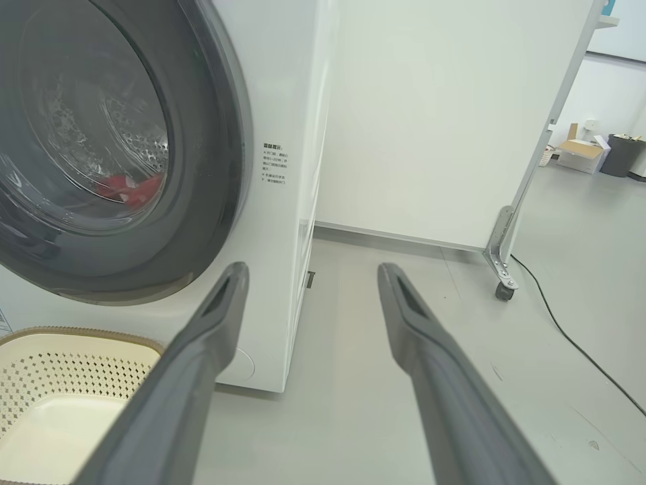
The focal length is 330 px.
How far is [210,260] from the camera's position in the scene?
0.36 m

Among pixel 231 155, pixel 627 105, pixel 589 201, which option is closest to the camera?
pixel 231 155

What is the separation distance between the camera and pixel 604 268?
1.20m

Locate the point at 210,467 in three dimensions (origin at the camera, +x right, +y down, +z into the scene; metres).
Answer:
(-0.160, 0.322, 0.461)

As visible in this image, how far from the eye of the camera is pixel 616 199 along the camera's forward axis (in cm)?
197.0

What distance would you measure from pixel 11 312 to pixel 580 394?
1.08 metres

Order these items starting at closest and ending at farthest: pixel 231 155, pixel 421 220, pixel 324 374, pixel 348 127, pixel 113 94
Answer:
1. pixel 231 155
2. pixel 113 94
3. pixel 324 374
4. pixel 348 127
5. pixel 421 220

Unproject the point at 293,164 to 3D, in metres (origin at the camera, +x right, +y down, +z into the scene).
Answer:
(-0.032, -0.084, 0.357)

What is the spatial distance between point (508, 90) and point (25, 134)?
0.96m

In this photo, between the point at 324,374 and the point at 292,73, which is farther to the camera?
the point at 324,374

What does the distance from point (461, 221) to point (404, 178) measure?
0.22 meters

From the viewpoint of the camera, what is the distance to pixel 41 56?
356mm

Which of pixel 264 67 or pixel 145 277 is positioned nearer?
pixel 264 67

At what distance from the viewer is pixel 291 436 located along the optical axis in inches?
20.68

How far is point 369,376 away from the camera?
65.2 centimetres

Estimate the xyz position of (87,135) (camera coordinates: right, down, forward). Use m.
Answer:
(-0.322, -0.146, 0.427)

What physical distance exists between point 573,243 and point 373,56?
1113 millimetres

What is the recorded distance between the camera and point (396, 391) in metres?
0.64

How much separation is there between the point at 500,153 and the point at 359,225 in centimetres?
42.5

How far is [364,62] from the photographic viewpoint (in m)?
0.80

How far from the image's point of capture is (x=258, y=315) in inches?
18.44

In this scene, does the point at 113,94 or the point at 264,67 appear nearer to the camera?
the point at 264,67

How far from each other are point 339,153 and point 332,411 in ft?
2.12
